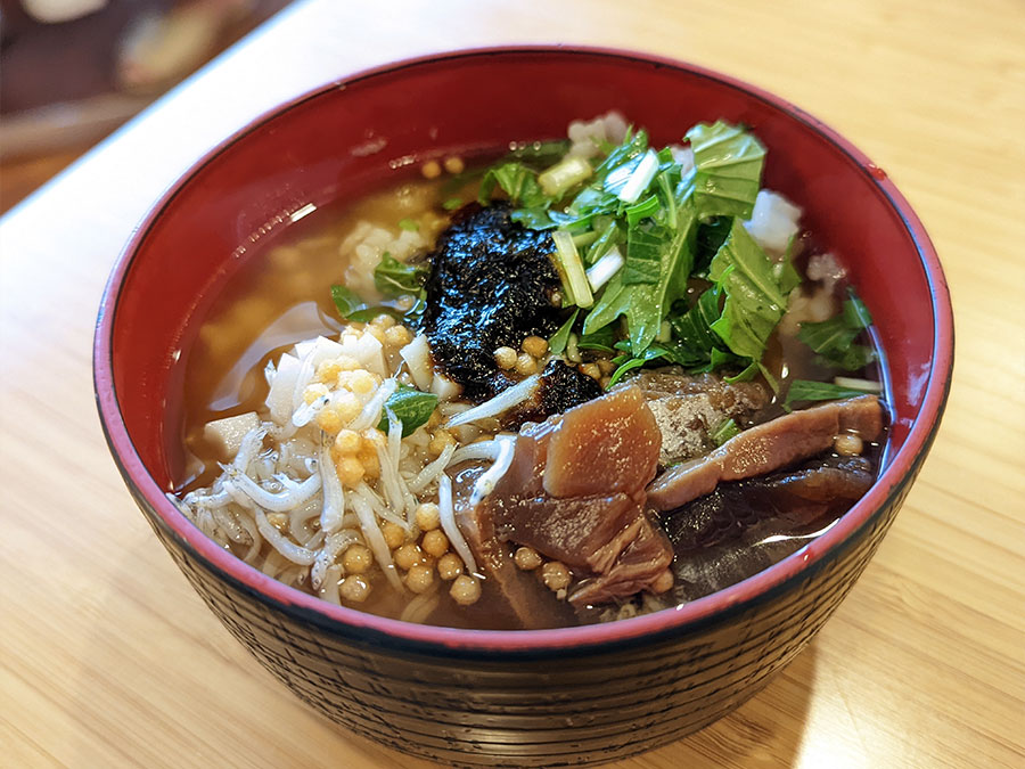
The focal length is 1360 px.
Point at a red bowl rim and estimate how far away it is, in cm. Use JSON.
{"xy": [579, 633], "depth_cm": 16.0}
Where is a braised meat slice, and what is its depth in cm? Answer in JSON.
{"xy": [767, 448], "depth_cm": 20.4}
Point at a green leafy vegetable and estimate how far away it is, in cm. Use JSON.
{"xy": [648, 294], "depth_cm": 22.4}
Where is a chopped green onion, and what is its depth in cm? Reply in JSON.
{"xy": [572, 269], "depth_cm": 23.2}
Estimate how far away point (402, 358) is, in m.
0.229
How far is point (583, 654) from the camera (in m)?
0.160
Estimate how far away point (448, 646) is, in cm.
16.0
